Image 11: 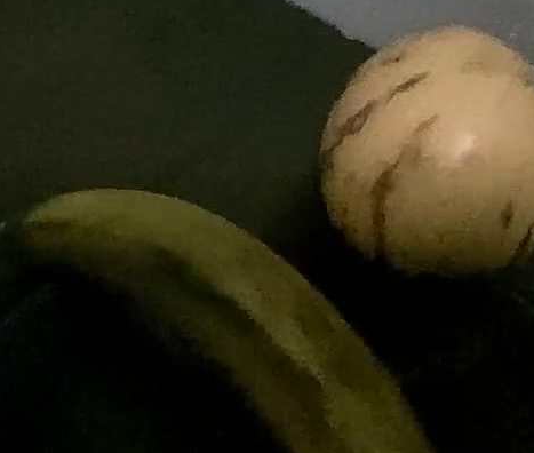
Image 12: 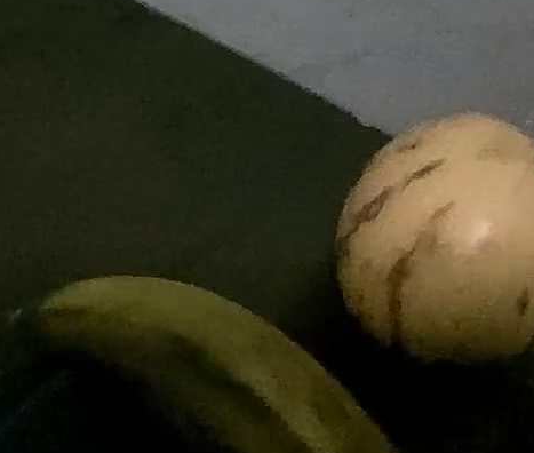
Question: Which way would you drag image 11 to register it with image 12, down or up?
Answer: down

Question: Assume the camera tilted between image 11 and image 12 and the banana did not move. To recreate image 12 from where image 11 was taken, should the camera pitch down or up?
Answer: up

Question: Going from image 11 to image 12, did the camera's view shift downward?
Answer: no

